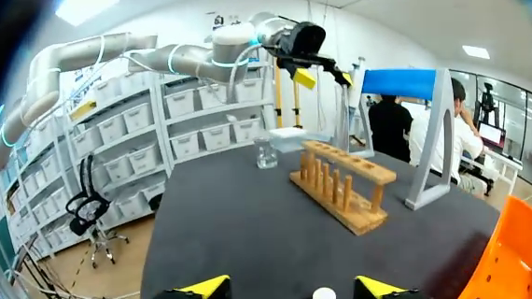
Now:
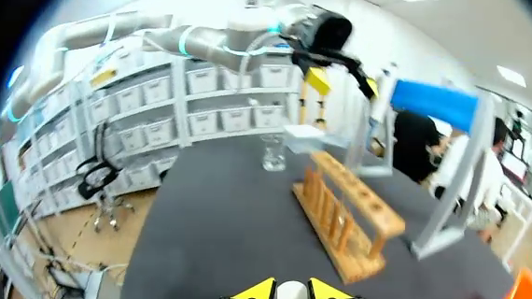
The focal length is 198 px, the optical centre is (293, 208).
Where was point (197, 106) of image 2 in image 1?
[177, 130]
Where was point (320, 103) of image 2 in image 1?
[295, 110]
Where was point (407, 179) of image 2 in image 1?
[388, 157]
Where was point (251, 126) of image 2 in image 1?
[232, 142]
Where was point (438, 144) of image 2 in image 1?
[411, 127]
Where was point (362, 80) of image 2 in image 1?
[338, 75]
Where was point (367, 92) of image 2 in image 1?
[344, 83]
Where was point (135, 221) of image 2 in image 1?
[133, 250]
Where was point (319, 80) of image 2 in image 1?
[306, 77]
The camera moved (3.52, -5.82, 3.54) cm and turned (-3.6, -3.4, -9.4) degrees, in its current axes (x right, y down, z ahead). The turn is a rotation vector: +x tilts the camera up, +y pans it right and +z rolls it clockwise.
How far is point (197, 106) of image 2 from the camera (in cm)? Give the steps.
Match in image 1: (177, 130)
Lens distortion: too large to triangulate
Depth ≈ 175.8 cm
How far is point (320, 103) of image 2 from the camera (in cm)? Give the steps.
Match in image 1: (295, 110)
Lens distortion: too large to triangulate
Depth ≈ 188.5 cm
